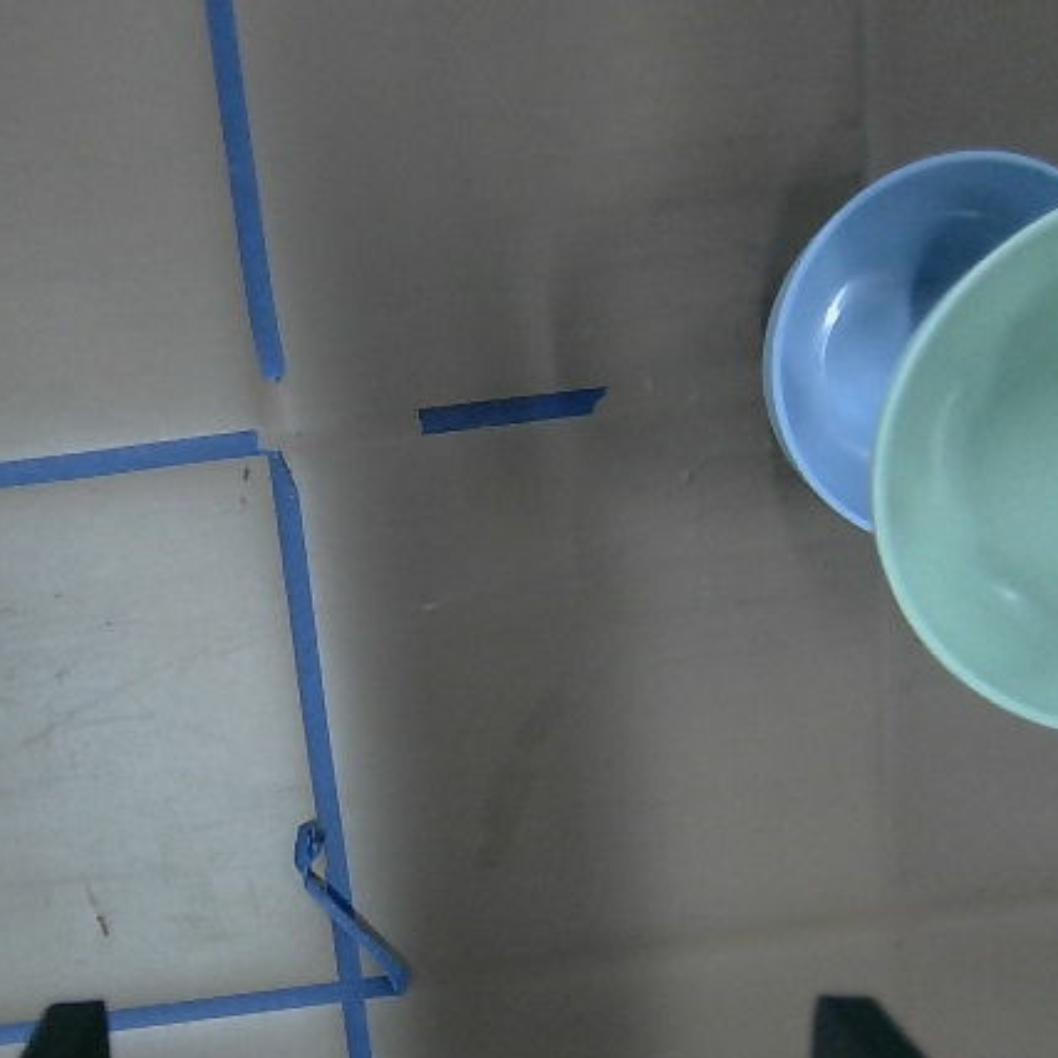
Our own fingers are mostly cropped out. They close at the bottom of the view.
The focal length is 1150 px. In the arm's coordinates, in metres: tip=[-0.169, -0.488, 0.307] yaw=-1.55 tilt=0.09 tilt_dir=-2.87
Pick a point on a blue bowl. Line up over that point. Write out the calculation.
Blue bowl: at (920, 229)
Spot straight below the gripper: (392, 593)
Offset right in the picture ≈ 0.194 m
Offset up in the picture ≈ 0.139 m
Picture right, in the arm's axes = (cos(yaw), sin(yaw)) = (cos(-1.55), sin(-1.55)) = (0.021, -1.000)
Picture up, in the arm's axes = (-sin(yaw), cos(yaw)) = (1.000, 0.021)
Move = offset right · picture right + offset up · picture up = 0.194 · (0.021, -1.000) + 0.139 · (1.000, 0.021) = (0.143, -0.191) m
Target = tip + move = (-0.169, -0.488) + (0.143, -0.191) = (-0.026, -0.679) m
Distance to move = √(0.143² + (-0.191)²) = 0.239 m
Lined up already (within 0.02 m)? 0.239 ≥ 0.02, so no
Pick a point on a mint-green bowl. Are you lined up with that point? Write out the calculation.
Mint-green bowl: at (1019, 459)
Spot straight below the gripper: (392, 593)
Offset right in the picture ≈ 0.186 m
Offset up in the picture ≈ 0.061 m
Picture right, in the arm's axes = (cos(yaw), sin(yaw)) = (cos(-1.55), sin(-1.55)) = (0.021, -1.000)
Picture up, in the arm's axes = (-sin(yaw), cos(yaw)) = (1.000, 0.021)
Move = offset right · picture right + offset up · picture up = 0.186 · (0.021, -1.000) + 0.061 · (1.000, 0.021) = (0.065, -0.185) m
Target = tip + move = (-0.169, -0.488) + (0.065, -0.185) = (-0.104, -0.673) m
Distance to move = √(0.065² + (-0.185)²) = 0.196 m
Lined up (within 0.02 m)? 0.196 ≥ 0.02, so no
